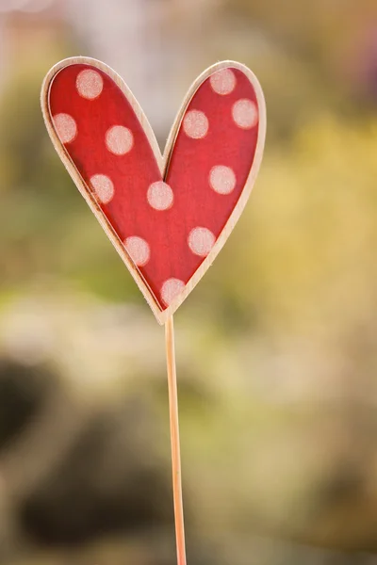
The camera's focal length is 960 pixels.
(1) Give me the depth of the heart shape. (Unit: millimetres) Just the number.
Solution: 323
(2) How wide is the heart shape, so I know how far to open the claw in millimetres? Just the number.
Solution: 78
